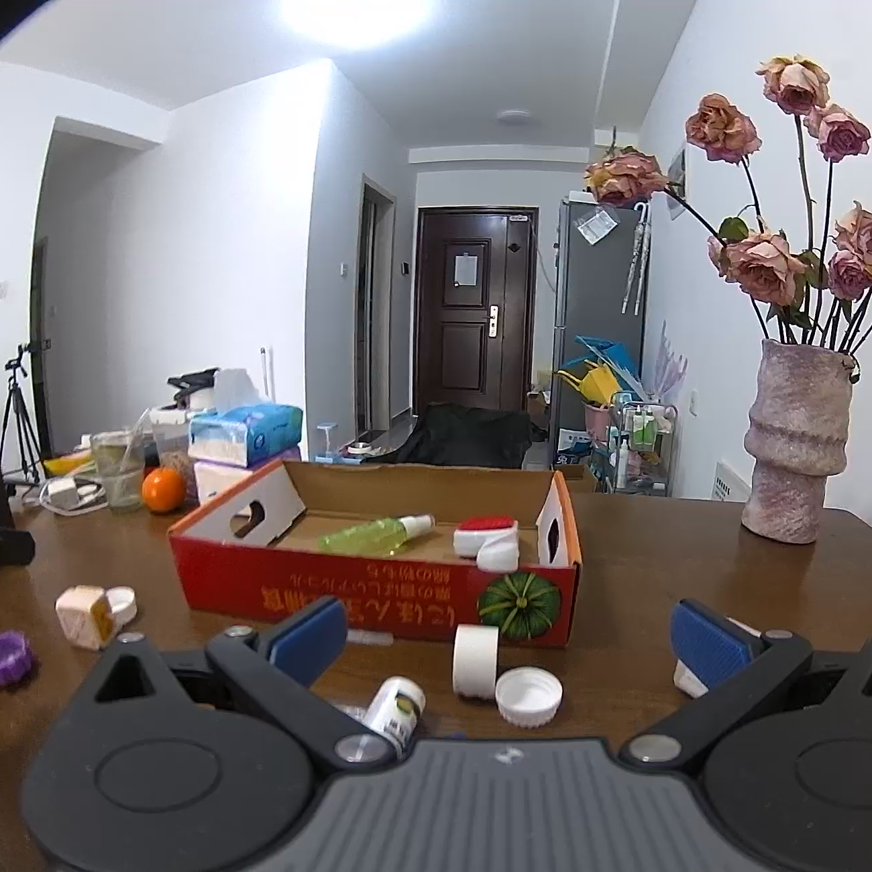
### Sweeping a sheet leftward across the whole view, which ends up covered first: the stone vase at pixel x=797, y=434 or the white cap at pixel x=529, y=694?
The stone vase

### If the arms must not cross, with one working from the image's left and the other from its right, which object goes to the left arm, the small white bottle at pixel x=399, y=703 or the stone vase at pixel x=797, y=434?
The small white bottle

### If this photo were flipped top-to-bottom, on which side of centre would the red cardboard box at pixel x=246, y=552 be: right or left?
Left

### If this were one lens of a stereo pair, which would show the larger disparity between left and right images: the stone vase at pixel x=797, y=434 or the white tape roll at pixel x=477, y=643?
The white tape roll

